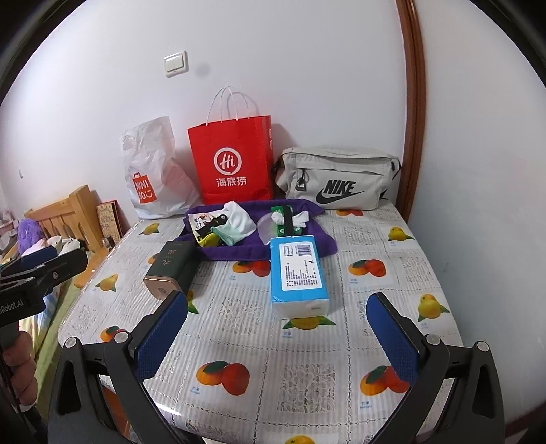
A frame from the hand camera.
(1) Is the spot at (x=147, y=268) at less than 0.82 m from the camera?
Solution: Yes
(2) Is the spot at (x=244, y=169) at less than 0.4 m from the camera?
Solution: No
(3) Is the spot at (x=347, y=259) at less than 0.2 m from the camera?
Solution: No
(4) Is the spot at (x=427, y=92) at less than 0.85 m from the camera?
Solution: Yes
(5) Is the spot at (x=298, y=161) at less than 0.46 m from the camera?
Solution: No
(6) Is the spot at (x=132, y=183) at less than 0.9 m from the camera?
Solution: Yes
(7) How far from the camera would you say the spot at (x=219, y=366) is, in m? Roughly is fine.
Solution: ~0.27 m
